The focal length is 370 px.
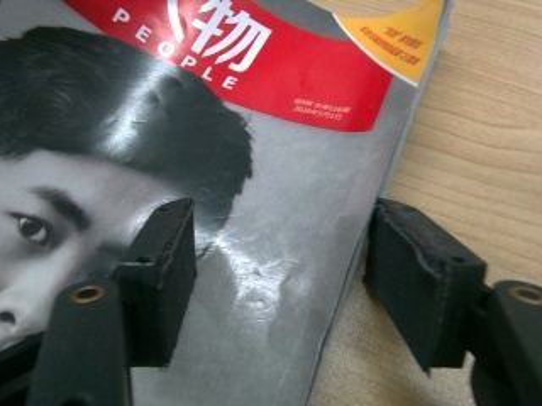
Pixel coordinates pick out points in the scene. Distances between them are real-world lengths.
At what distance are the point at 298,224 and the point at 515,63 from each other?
0.120m

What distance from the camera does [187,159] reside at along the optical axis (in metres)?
0.111

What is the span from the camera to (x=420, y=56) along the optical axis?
4.82 inches

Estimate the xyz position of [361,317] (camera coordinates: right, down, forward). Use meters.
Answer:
(0.023, 0.029, 0.094)

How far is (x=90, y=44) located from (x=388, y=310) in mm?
149

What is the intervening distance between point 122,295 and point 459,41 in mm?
165

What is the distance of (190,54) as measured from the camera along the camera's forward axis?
14.4 centimetres

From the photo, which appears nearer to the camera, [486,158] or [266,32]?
[486,158]

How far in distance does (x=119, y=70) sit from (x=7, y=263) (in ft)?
0.269

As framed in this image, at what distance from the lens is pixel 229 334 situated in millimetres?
85

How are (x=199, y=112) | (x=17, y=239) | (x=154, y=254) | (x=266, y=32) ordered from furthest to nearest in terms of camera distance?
(x=266, y=32) → (x=199, y=112) → (x=17, y=239) → (x=154, y=254)

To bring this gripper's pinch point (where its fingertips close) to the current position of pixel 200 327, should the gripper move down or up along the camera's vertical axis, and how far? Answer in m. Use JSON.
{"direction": "down", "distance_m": 0.023}

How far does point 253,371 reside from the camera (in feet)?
0.266

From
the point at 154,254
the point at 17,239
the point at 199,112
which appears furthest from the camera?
the point at 199,112

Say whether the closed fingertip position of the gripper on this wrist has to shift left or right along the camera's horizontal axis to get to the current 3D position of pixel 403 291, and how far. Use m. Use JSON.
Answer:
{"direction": "right", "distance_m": 0.025}

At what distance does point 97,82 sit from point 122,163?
4.7 centimetres

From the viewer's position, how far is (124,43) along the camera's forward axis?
0.486ft

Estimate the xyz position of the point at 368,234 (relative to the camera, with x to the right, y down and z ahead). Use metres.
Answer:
(0.025, 0.008, 0.095)

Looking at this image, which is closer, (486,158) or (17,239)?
(17,239)

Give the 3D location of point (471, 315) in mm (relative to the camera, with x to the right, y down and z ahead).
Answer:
(35, 20, 67)

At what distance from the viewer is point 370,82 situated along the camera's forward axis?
0.124m

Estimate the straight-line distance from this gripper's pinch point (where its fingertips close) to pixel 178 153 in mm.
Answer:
38

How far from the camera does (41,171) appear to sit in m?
0.110

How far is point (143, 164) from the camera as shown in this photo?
4.32 inches

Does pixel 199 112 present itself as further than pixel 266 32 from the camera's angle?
No

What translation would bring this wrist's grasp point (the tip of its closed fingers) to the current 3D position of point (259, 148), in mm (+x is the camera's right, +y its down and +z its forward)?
(-6, -23, 0)

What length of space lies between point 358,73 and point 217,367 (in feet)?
0.339
